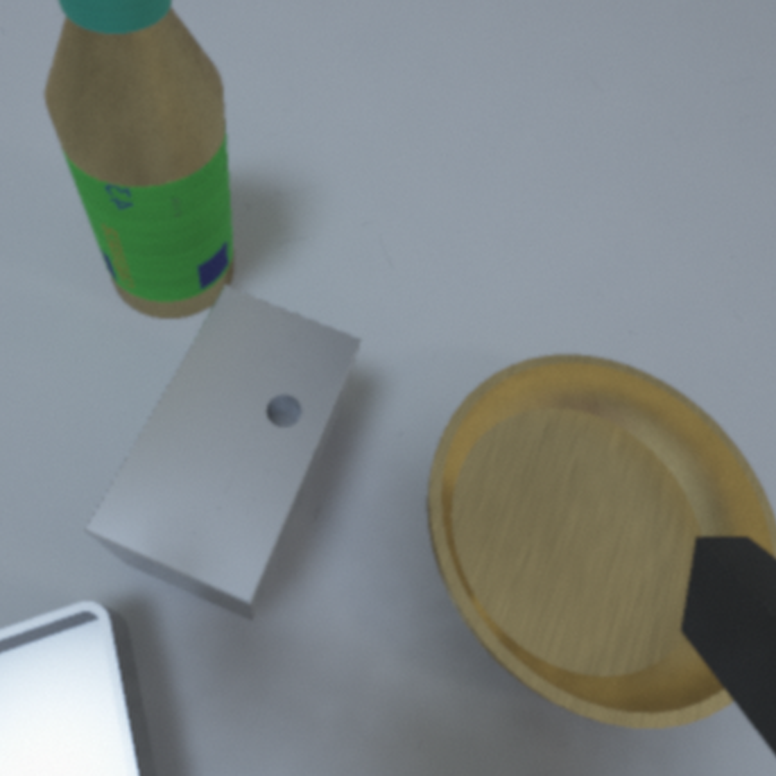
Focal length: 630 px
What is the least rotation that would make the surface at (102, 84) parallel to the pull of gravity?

Around 27 deg

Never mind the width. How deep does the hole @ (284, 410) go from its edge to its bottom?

Around 14mm

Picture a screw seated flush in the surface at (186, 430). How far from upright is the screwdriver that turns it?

Around 0 deg

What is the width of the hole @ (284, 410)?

Around 11mm

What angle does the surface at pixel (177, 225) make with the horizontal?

Around 90 deg

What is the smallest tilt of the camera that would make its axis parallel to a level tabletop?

Around 65 deg

